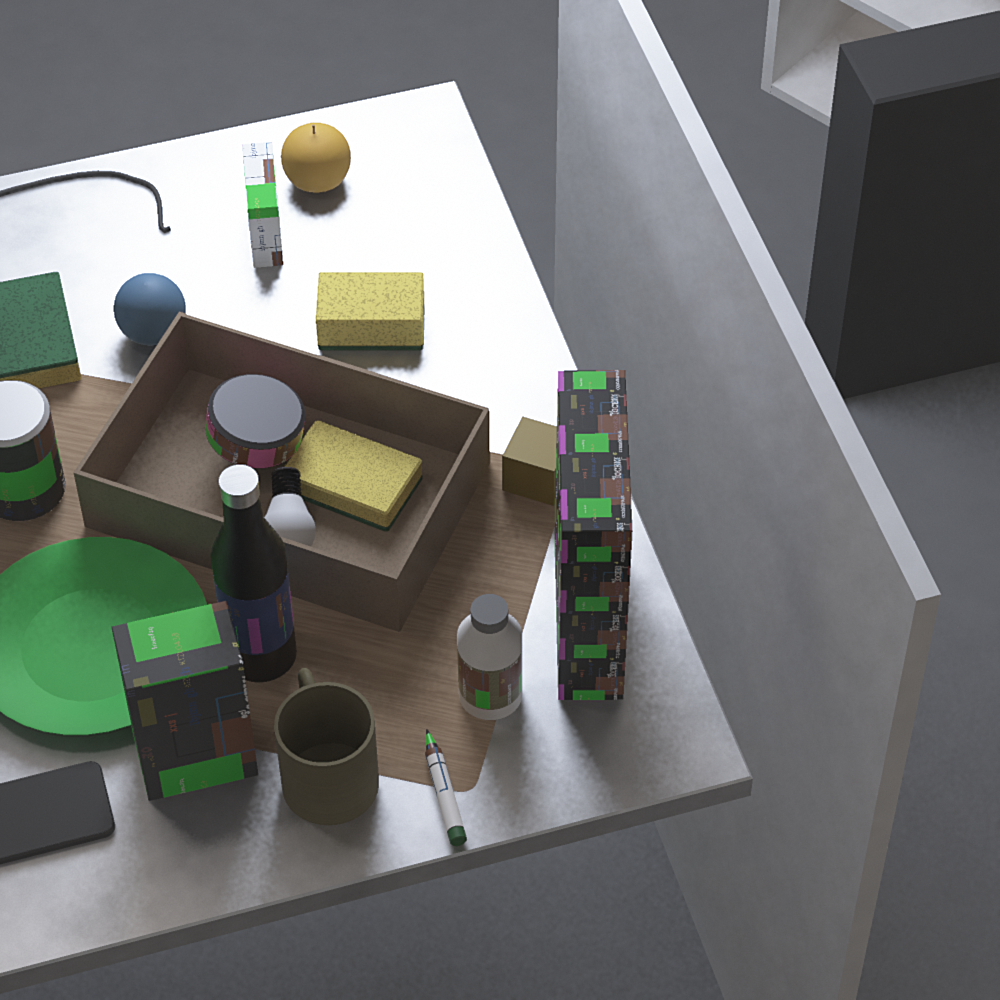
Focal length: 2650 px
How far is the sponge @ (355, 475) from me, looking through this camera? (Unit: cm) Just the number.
231

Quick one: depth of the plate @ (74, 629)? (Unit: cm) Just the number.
224

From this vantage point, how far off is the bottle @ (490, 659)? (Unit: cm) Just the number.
212

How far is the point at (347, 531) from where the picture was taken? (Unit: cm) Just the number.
230

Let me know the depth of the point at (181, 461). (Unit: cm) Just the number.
235

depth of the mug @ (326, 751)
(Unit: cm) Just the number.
216

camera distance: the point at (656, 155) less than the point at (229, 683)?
No.

